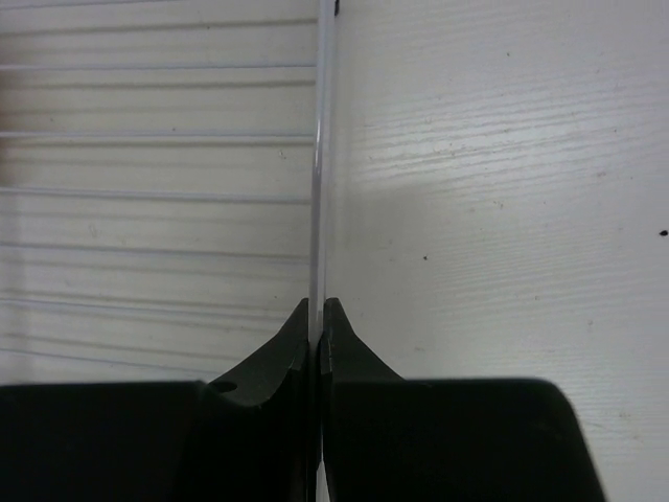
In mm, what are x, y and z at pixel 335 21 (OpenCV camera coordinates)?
(-1, -114, 200)

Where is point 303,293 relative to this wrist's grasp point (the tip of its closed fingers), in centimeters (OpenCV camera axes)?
(-1.3, 0.2, 7.5)

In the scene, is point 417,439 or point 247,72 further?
point 247,72

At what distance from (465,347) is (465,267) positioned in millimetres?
43

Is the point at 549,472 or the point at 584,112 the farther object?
the point at 584,112

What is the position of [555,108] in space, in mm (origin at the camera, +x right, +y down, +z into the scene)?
(103, -68, 192)

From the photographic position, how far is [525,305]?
8.16 inches

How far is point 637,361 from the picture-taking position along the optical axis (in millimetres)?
203

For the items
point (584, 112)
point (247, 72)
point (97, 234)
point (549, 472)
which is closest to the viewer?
point (549, 472)

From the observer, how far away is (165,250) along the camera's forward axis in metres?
0.233

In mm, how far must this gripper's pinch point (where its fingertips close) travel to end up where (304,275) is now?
75

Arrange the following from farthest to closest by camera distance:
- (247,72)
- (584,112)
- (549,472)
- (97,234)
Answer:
1. (97,234)
2. (247,72)
3. (584,112)
4. (549,472)

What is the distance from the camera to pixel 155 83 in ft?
0.719

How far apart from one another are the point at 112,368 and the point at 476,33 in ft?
0.893

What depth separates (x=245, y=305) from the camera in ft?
0.755

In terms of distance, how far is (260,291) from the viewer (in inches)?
8.96

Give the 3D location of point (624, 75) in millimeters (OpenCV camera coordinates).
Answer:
(131, -81, 186)

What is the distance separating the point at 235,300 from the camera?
0.231 meters

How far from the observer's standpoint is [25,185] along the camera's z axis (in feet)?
0.786

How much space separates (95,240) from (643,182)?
11.36 inches

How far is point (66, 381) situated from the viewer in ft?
0.840

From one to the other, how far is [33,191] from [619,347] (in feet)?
1.085

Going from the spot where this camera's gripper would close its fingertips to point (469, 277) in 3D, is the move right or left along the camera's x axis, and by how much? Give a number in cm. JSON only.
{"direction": "right", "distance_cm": 7.3}

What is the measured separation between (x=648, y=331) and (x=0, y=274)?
36.4 cm

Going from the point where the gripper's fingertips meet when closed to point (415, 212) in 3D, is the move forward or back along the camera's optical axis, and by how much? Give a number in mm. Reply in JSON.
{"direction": "forward", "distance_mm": 60}
